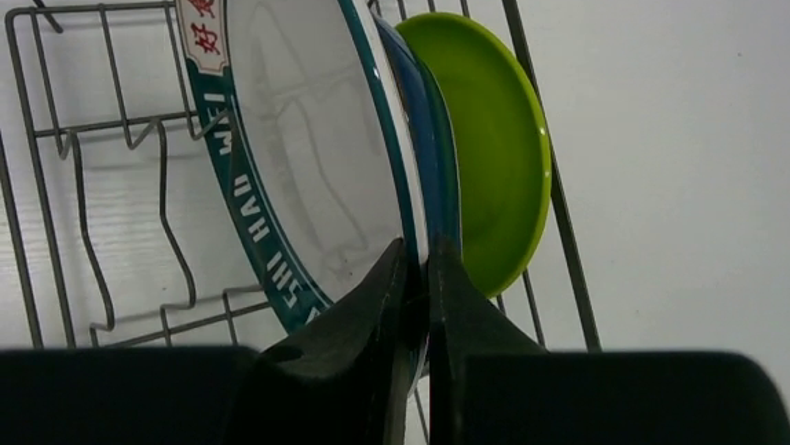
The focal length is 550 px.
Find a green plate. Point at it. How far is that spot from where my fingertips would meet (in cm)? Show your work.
Where the fingertips would meet: pixel (424, 252), depth ~ 14.9 cm
Green plate: pixel (503, 146), depth ~ 25.2 cm
Ahead = object depth - fingertip depth = 25.2 - 14.9 = 10.3 cm
Right of the fingertips ~ 3.3 cm
Down from the fingertips ~ -3.5 cm
Straight-line distance = sqrt(ahead**2 + right**2 + down**2) = sqrt(10.3**2 + 3.3**2 + (-3.5)**2) = 11.4 cm
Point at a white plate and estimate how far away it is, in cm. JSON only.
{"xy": [292, 80], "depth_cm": 20.7}
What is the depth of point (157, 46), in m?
0.30
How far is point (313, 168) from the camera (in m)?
0.22
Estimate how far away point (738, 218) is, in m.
0.47
